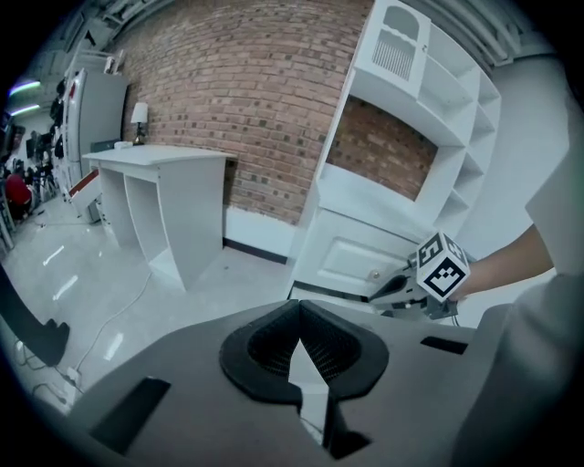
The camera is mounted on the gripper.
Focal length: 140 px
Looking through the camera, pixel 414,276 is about 213 mm away.
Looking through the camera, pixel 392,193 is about 748 mm away.
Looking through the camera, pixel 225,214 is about 1011 mm away.
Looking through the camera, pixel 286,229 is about 1044 mm away.
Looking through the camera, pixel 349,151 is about 747 mm away.
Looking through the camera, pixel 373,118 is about 620 mm away.
